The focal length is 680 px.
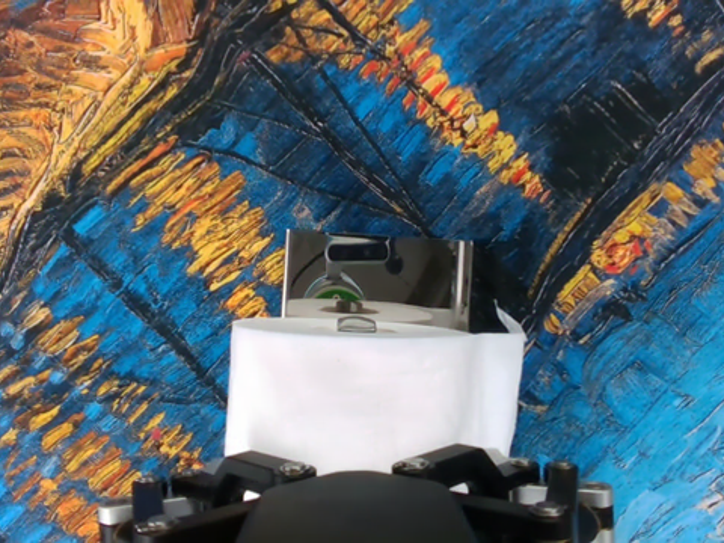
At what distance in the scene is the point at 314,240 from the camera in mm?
380

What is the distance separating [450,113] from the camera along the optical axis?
37.4 centimetres

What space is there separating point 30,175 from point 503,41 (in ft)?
0.908

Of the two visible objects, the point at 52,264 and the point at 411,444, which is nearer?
the point at 411,444

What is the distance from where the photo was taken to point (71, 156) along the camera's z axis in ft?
1.280

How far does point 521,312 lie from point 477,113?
0.113 meters

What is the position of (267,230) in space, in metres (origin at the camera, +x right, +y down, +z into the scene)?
(-0.054, -0.024, 0.388)

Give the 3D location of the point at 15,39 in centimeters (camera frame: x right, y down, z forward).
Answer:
(-19.6, -13.1, 38.8)

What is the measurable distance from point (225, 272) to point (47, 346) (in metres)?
0.113

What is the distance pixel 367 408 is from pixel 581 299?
193 mm

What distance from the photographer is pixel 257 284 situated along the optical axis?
38.9 cm

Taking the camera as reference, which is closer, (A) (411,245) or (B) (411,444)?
(B) (411,444)

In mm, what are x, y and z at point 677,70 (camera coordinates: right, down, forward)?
(172, -109, 374)

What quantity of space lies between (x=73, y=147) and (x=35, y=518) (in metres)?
0.217

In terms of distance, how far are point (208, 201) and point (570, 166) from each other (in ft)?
0.668

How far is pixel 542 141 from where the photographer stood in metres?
0.380

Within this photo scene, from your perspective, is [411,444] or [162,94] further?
[162,94]

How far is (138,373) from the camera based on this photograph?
0.392 metres

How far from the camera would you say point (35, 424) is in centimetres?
39.6

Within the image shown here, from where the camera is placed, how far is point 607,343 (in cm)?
38.2

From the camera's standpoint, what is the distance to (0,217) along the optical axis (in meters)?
0.393
